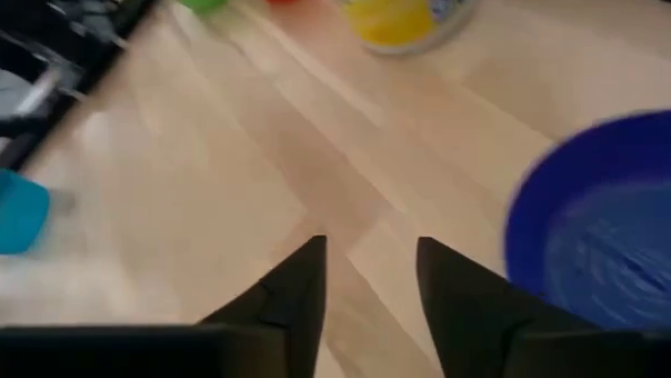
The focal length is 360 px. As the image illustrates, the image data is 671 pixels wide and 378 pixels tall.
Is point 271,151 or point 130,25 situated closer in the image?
point 271,151

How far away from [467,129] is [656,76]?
0.345 feet

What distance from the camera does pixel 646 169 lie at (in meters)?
0.173

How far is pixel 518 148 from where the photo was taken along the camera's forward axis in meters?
0.225

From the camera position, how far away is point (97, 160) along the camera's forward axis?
49.8 centimetres

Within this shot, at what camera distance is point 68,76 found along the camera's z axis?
0.569m

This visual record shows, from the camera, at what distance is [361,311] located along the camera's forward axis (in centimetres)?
23.9

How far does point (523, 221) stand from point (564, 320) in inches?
4.94

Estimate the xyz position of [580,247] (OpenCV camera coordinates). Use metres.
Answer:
(0.127, 0.030, 0.183)

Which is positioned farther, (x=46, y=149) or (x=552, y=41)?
(x=46, y=149)

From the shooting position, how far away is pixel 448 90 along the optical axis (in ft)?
0.868

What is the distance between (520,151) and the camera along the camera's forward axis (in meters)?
0.223

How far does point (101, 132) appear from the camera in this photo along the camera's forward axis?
1.711ft

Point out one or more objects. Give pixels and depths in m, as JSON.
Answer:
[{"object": "blue bowl", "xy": [620, 249], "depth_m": 0.176}]

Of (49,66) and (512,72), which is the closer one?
(512,72)

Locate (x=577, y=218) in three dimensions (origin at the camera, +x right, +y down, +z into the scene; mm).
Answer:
(127, 15, 185)

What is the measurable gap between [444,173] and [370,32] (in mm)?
129

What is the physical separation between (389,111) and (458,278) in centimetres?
22.3
